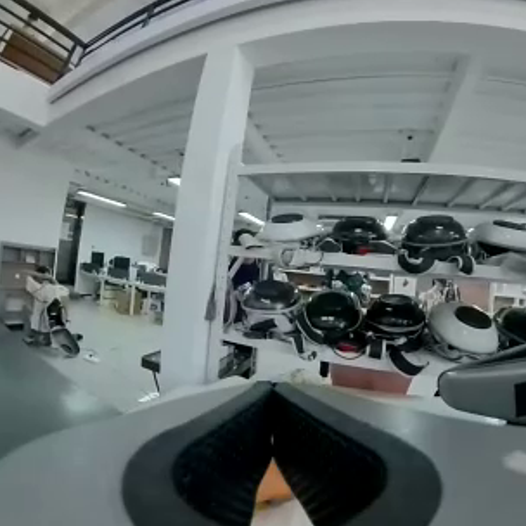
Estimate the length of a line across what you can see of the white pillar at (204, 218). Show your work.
Real span ~ 29.6 cm
Endpoints: (175, 215), (231, 222)
Span in pixels = sqrt((231 - 175)**2 + (222 - 215)**2) = 56 px
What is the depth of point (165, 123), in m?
2.712
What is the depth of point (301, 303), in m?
1.380
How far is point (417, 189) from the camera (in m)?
1.272
